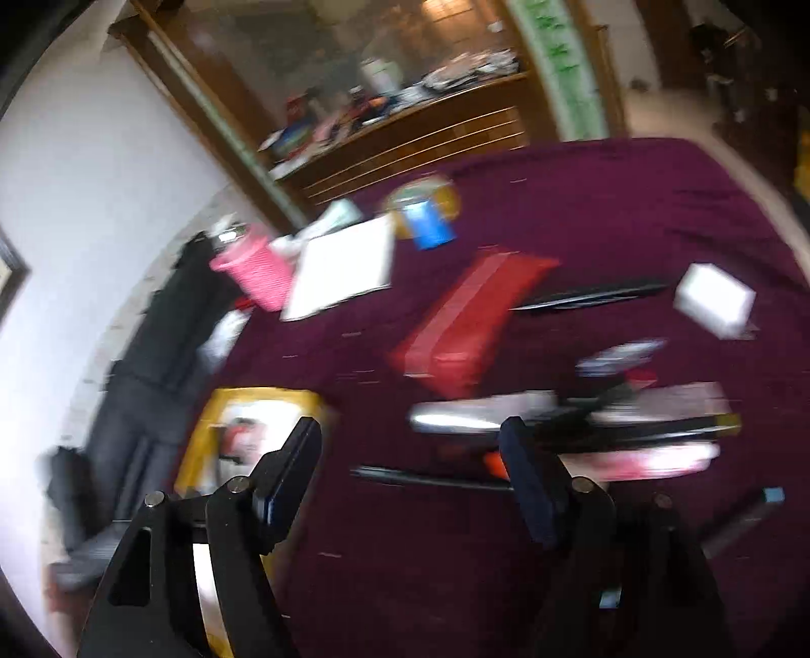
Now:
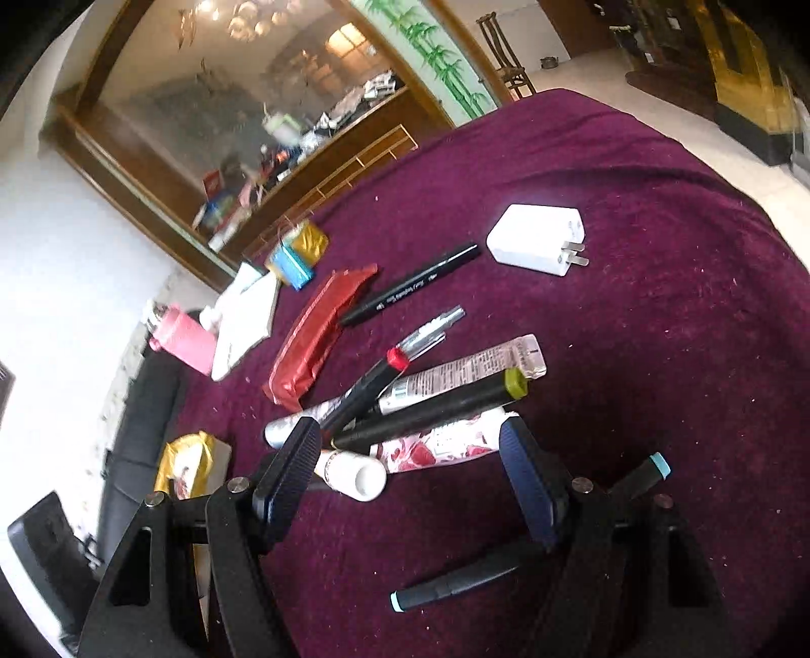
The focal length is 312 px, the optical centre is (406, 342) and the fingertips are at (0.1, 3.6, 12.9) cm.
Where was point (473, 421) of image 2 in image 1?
[681, 447]
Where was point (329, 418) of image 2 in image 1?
[540, 420]
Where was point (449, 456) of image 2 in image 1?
[657, 472]
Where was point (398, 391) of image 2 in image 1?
[618, 407]
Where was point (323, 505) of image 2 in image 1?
[513, 508]
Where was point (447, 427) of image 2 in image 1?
[658, 449]
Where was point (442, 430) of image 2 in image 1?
[654, 451]
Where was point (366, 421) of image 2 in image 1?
[578, 429]
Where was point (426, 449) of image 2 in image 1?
[639, 464]
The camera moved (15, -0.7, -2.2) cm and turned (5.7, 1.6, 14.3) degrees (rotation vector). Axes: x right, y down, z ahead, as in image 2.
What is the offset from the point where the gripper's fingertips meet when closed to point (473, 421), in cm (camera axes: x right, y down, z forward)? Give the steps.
Same point in image 1: (681, 447)
Lens distortion: too large to triangulate
Depth ≈ 15.0 cm
Right of the camera = (x − centre x) × depth / focal length = (473 − 406) × 15.0 / 312 = 3.2 cm
Down from the camera = (y − centre y) × depth / focal length = (421 − 342) × 15.0 / 312 = 3.8 cm
From the fingertips = (right, down, depth) − fingertips = (3.2, 3.8, 15.0) − (0.1, 3.6, 12.9) = (3.1, 0.2, 2.1) cm
Is that point where the fingertips would close? no
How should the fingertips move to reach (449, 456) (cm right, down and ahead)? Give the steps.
Same point in image 1: (657, 472)
Lens distortion: too large to triangulate
Depth ≈ 15.7 cm
Right of the camera ≈ 2.3 cm
Down from the camera ≈ 6.0 cm
From the fingertips = (right, down, depth) − fingertips = (2.3, 6.0, 15.7) − (0.1, 3.6, 12.9) = (2.2, 2.4, 2.8) cm
Is that point where the fingertips would close? no
